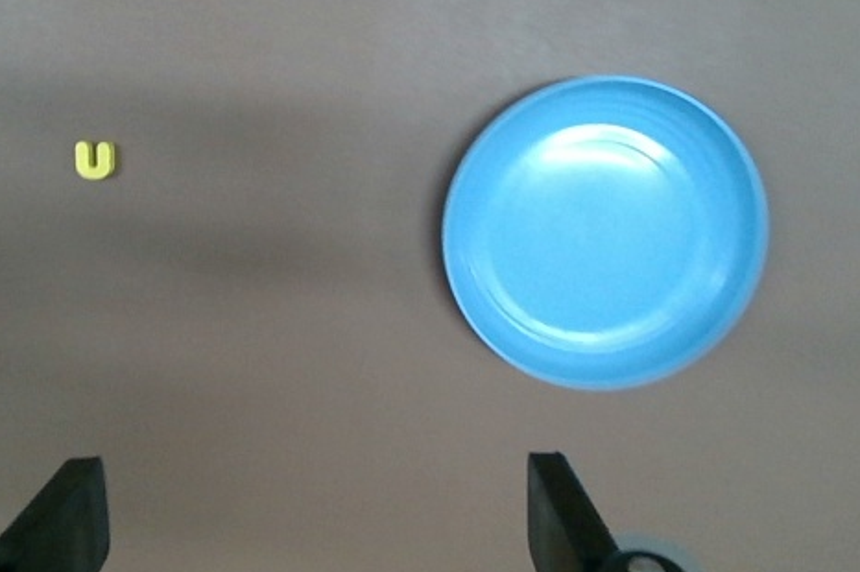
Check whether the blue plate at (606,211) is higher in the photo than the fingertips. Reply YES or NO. YES
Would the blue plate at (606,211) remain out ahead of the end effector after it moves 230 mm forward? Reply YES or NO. YES
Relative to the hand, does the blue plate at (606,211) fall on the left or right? right
